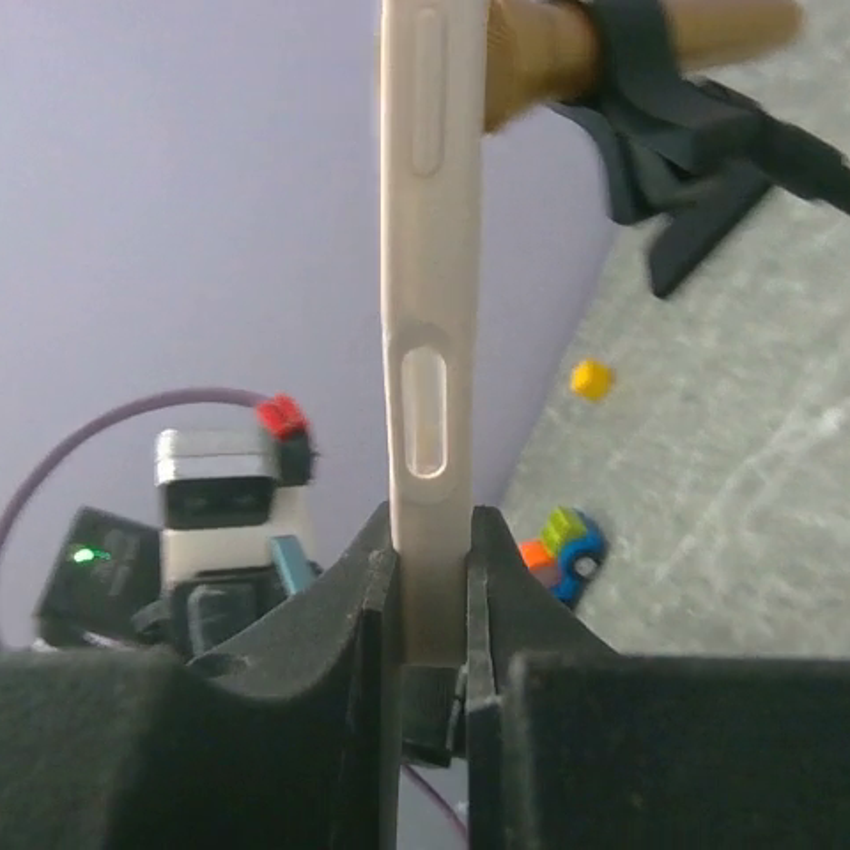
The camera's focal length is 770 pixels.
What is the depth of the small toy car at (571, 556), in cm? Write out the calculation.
True size ≈ 5.5 cm
Edge pixels: (541, 528), (593, 576)
Size in pixels = √((593 - 541)² + (576 - 528)²) = 71 px
Depth = focal length × true size / size in pixels = 770 × 5.5 / 71 = 59.6 cm
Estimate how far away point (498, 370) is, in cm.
83.7
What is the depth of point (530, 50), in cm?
25.6
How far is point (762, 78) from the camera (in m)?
0.639
